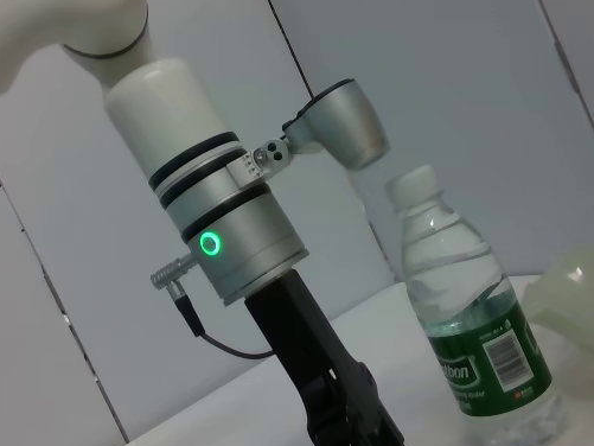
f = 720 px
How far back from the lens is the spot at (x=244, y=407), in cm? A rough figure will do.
75 cm, roughly.
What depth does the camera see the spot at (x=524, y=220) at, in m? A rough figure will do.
Approximately 0.72 m.
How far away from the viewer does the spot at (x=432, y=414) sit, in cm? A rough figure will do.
About 54 cm.
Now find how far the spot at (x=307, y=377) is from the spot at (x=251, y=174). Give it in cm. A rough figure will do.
It's about 11 cm.
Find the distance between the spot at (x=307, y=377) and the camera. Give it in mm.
Its depth is about 376 mm.
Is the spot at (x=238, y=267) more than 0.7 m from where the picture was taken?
no
